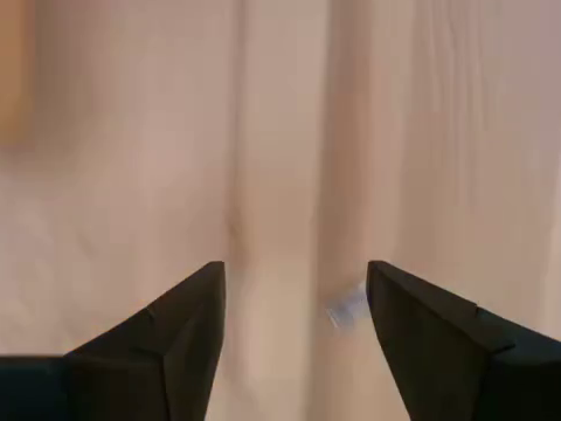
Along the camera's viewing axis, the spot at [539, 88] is 223 mm out.
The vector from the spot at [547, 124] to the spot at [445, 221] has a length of 82 mm.
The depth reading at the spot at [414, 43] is 211 mm.
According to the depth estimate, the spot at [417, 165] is 217 mm from the camera.
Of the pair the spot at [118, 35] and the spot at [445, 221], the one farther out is the spot at [445, 221].
